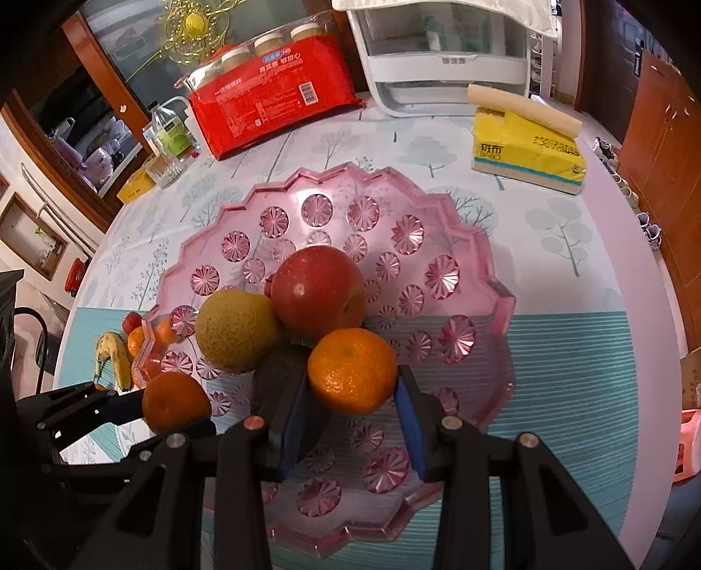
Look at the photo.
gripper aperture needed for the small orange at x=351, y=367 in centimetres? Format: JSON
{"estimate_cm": 3.7}
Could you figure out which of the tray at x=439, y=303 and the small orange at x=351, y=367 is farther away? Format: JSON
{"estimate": "tray"}
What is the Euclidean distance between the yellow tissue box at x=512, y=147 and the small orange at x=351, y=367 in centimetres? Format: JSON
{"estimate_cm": 27.1}
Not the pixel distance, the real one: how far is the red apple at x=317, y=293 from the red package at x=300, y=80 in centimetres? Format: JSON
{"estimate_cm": 40.9}
